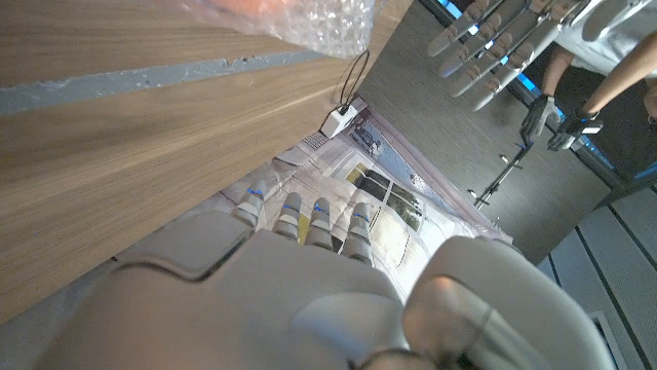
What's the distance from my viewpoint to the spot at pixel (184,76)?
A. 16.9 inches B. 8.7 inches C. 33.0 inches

B.

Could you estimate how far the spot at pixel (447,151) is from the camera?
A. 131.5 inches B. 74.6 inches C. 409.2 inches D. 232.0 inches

B.

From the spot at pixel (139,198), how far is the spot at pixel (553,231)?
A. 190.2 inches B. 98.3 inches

B.

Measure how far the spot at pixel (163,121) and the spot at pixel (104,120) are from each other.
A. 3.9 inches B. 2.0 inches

B.

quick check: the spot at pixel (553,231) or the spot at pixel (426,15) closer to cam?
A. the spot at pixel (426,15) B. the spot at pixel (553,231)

A.

